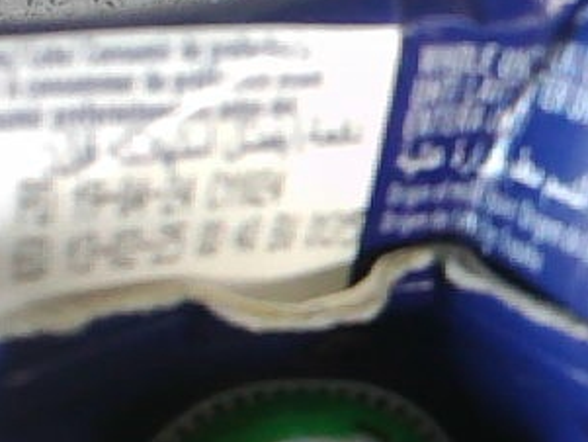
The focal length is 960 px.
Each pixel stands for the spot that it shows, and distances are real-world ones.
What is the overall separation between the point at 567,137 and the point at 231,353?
3.2 centimetres

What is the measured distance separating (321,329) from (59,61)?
0.030m

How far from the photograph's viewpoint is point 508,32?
0.075 meters

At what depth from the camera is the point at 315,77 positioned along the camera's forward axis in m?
0.074

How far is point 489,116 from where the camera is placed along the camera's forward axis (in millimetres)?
79

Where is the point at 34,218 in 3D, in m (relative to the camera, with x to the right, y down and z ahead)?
(-0.019, 0.000, 0.073)

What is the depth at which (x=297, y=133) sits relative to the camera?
0.076m

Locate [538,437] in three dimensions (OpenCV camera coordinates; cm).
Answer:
(2.1, 1.8, 8.2)

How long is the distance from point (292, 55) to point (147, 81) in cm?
1.1

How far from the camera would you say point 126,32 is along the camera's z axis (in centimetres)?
7.1

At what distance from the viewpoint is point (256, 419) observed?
8.0 centimetres

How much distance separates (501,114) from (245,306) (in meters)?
0.026

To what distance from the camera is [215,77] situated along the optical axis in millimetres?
73

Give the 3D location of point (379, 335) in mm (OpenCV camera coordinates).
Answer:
(7, 10, 83)

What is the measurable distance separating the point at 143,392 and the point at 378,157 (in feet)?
0.088

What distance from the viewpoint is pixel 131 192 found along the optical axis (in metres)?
0.075

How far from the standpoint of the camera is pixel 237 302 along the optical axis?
7.9 centimetres

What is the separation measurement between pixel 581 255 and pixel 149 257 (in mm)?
34
